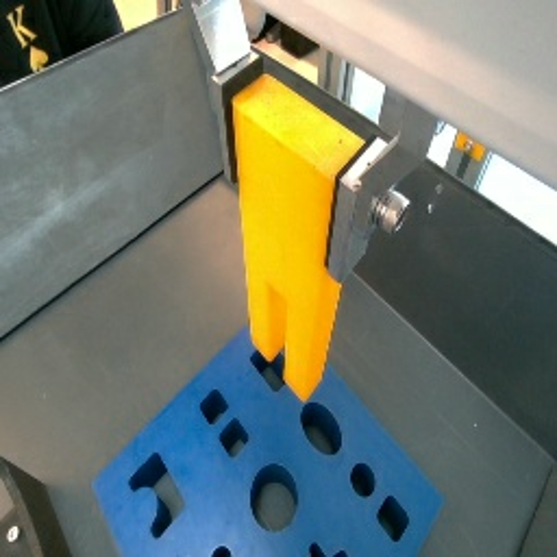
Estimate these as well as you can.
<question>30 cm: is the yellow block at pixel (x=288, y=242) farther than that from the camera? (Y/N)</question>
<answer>N</answer>
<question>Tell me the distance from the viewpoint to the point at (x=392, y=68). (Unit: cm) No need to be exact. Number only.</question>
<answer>7</answer>
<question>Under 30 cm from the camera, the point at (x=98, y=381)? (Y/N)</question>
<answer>N</answer>
